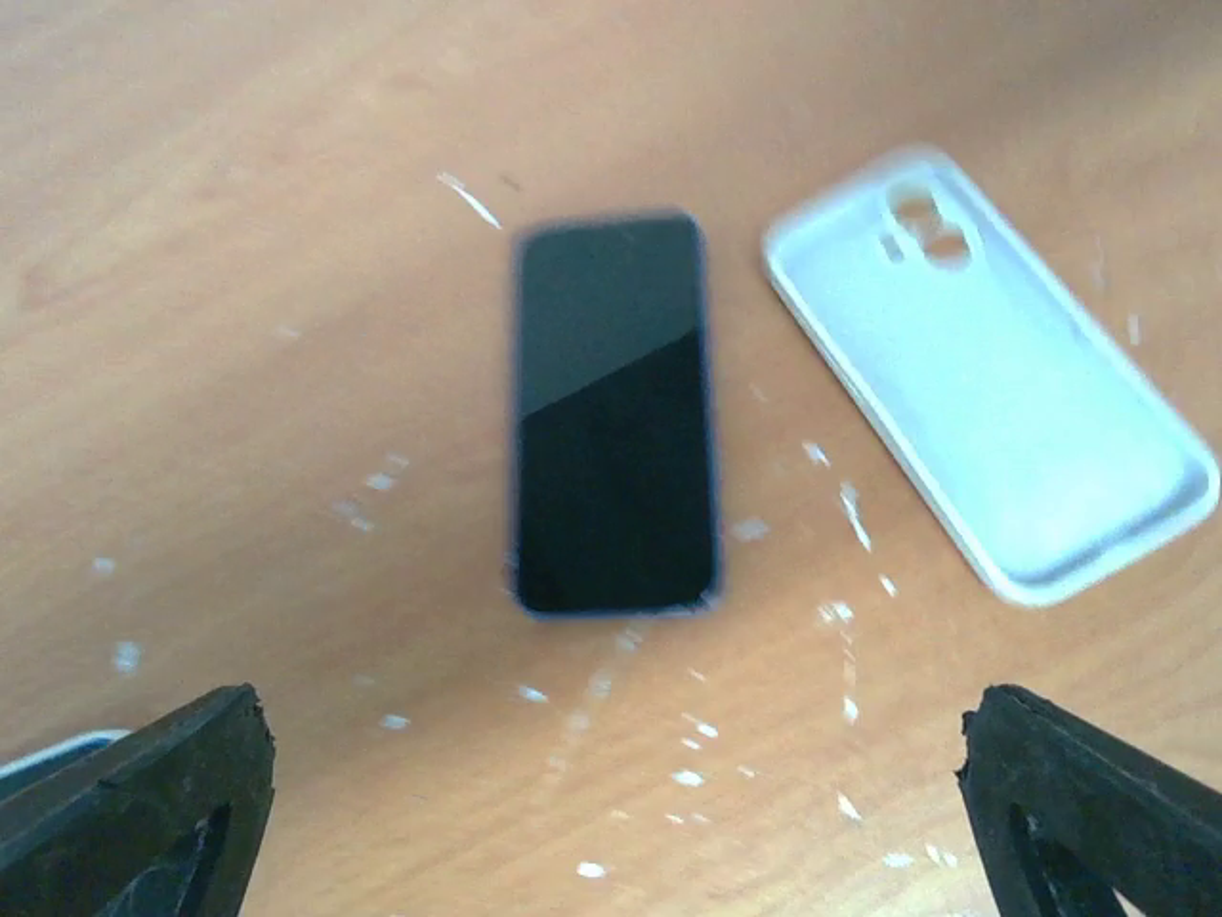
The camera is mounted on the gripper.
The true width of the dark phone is 7.2 centimetres.
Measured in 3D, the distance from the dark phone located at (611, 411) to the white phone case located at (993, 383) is 13.1 centimetres.
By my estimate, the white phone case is 25.2 centimetres from the camera.
